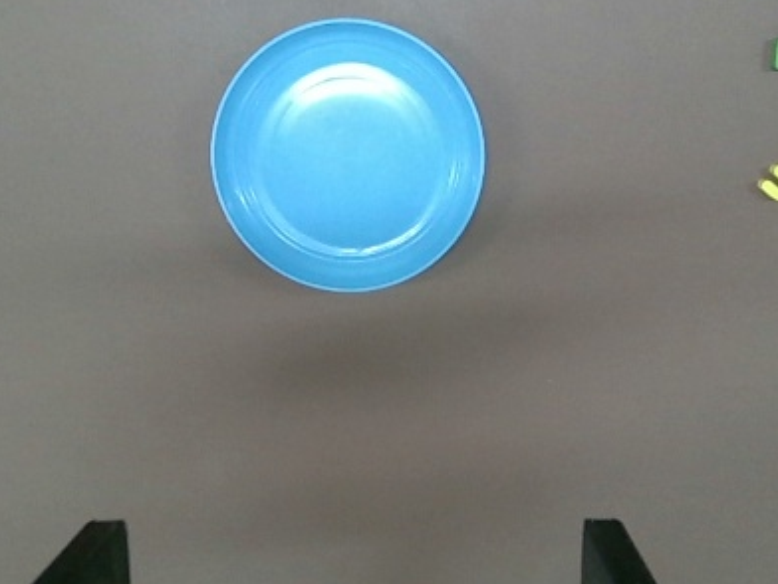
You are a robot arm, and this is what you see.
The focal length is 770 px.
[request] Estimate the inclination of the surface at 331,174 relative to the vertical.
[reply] 89 deg
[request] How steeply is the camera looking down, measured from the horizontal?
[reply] 74 deg
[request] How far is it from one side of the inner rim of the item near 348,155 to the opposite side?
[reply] 18.5 cm
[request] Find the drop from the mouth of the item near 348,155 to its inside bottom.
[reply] 1.6 cm
